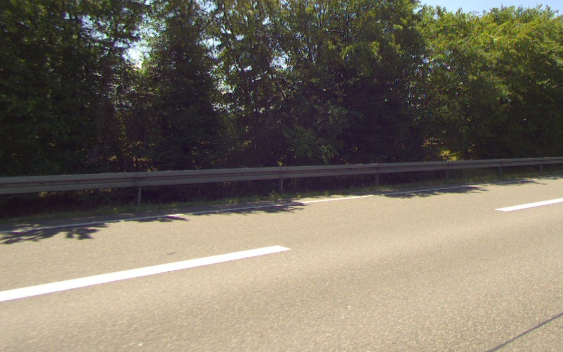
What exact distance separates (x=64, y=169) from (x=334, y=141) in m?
8.48

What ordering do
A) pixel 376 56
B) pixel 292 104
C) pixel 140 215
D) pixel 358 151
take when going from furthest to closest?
pixel 358 151 → pixel 292 104 → pixel 376 56 → pixel 140 215

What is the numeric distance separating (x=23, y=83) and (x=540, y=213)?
37.9 feet

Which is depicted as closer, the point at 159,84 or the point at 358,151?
the point at 159,84

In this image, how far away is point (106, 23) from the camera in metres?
13.4

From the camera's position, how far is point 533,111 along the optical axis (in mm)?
28060

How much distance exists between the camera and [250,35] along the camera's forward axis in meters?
16.3

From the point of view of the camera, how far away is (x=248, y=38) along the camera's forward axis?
16.1 metres

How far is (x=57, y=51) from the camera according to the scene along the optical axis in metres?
11.7

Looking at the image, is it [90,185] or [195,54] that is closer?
[90,185]

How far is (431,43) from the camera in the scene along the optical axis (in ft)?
62.7

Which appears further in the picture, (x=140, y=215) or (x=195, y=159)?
(x=195, y=159)

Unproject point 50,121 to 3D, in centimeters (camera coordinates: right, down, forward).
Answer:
(-509, -116, 1120)

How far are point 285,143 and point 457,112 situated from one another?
24.9ft

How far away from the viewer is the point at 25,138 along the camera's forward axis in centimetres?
1084

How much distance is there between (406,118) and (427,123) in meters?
0.91

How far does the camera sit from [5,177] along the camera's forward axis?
374 inches

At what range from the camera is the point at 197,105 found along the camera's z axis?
14.1 metres

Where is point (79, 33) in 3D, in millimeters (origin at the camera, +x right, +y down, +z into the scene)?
(-4936, -3379, 12285)

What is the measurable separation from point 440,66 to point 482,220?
14.9 metres

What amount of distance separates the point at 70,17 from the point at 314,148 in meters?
7.79

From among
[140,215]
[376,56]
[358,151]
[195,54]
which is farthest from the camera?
[358,151]

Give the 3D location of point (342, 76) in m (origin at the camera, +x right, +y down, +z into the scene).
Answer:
(2.43, -3.79, 19.60)
